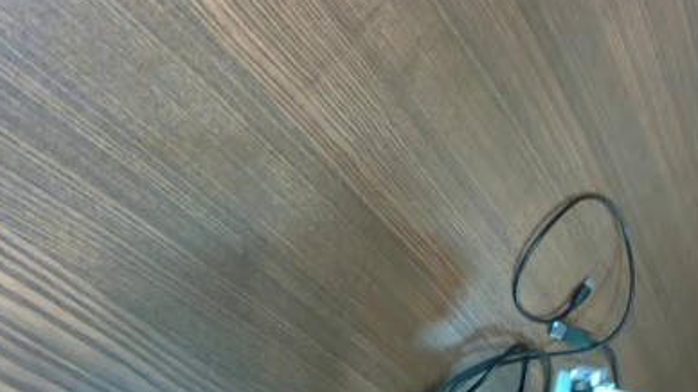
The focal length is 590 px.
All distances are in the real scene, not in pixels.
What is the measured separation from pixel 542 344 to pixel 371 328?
0.579ft

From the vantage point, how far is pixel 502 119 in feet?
1.22

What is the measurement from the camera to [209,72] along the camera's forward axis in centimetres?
27.0

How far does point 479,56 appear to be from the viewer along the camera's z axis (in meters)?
0.35

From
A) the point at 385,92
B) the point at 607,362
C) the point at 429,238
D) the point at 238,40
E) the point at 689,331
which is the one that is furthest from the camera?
the point at 689,331

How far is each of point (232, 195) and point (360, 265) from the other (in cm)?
9.0

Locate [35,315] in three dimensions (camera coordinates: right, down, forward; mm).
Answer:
(-135, 52, 255)

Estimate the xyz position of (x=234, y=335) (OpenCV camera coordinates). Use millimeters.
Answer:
(-60, 74, 307)

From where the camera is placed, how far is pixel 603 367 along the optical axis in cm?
51.4

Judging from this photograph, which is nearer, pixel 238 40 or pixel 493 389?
pixel 238 40

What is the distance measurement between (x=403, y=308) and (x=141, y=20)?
0.22 meters

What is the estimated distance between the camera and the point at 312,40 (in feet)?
0.95

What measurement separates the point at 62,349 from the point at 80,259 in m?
0.04

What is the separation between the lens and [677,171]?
0.49 meters

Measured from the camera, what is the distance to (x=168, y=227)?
27.6cm

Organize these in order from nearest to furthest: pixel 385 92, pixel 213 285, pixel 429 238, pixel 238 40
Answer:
pixel 238 40
pixel 213 285
pixel 385 92
pixel 429 238

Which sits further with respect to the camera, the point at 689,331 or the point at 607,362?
the point at 689,331

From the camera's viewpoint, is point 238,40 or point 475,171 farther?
point 475,171

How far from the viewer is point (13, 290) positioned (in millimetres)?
248

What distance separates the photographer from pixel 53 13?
9.22 inches

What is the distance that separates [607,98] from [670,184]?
0.13 meters

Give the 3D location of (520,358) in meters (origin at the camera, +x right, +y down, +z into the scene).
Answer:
(0.135, 0.128, 0.443)

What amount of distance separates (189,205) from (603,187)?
0.32 meters
